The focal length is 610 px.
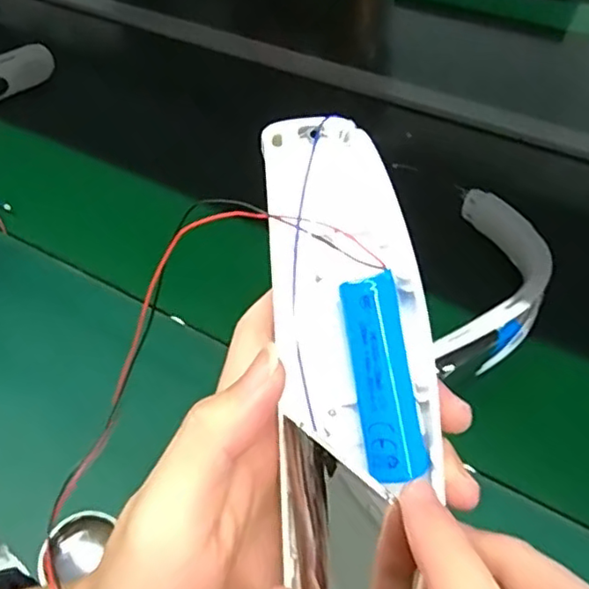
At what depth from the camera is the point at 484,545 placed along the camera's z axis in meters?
0.190

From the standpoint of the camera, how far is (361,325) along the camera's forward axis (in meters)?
0.206

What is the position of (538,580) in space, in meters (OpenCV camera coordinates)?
(0.064, 0.076, 0.176)

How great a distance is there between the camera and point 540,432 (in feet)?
2.635

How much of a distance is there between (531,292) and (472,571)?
1.173 feet

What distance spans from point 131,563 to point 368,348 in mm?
95

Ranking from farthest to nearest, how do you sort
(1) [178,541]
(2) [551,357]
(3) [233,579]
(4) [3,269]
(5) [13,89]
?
(2) [551,357] > (5) [13,89] > (4) [3,269] > (3) [233,579] > (1) [178,541]

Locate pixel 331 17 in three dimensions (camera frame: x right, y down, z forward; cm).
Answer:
(9.5, -71.4, 152.1)

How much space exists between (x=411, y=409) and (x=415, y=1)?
112.2 cm

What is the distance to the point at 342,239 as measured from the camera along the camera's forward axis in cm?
21.2

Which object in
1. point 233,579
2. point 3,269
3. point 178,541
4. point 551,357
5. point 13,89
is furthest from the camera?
point 551,357

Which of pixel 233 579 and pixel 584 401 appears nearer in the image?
pixel 233 579

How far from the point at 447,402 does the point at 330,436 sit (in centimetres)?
4.1

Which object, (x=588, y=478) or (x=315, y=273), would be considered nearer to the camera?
(x=315, y=273)

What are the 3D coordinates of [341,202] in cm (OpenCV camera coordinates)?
(2.0, -4.1, 26.5)

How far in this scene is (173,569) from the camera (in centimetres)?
17.0

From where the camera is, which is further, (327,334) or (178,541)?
(327,334)

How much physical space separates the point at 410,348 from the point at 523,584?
7.2cm

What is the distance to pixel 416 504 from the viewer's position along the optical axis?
0.606 feet

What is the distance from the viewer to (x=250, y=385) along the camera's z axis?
0.593 feet

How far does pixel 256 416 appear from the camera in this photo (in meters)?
0.181

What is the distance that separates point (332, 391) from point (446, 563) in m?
0.065

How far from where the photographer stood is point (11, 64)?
70.0 centimetres
